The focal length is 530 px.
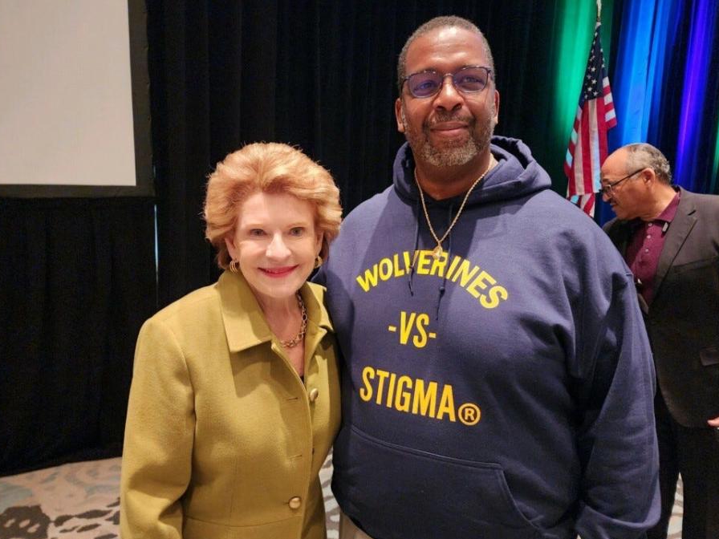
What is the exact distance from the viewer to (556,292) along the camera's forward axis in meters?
1.02

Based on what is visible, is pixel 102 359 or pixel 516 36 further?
pixel 516 36

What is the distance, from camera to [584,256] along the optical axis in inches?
40.0

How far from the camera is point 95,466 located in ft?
9.48

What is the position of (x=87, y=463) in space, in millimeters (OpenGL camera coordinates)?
(-1489, -1063, -2922)

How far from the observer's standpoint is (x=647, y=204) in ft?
6.50

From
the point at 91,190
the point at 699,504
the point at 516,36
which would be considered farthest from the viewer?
the point at 516,36

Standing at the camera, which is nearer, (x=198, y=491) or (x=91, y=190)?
(x=198, y=491)

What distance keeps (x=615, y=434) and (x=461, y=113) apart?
72 cm

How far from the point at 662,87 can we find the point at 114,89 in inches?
159

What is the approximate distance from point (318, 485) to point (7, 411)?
7.64 ft

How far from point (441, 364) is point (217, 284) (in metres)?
0.50

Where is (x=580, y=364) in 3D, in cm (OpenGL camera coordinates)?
(44, -19, -104)

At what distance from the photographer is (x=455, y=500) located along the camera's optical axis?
1043 mm

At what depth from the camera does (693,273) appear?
182 cm

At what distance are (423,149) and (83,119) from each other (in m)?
2.24

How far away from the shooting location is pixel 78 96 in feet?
8.75

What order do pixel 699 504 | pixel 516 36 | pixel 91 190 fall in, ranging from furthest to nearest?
pixel 516 36 → pixel 91 190 → pixel 699 504

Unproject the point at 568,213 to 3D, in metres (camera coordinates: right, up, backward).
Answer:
(0.43, 0.11, -1.08)

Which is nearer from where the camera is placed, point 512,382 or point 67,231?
point 512,382

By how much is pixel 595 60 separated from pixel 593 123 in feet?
1.55

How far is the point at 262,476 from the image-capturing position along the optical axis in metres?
1.06

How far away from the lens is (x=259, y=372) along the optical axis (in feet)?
3.48
